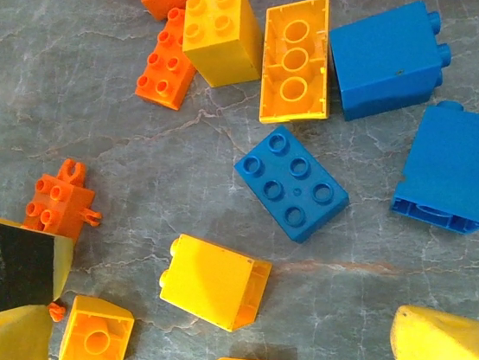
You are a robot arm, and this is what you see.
Centering the tool tip on the yellow brick located at (214, 282) calls for a sideways translation of 0.3cm to the left.
The gripper, to aim squarely at the orange brick located at (162, 85), must move in the image up.
From the end effector fingertips to the blue brick located at (301, 196) it is 7.8cm.
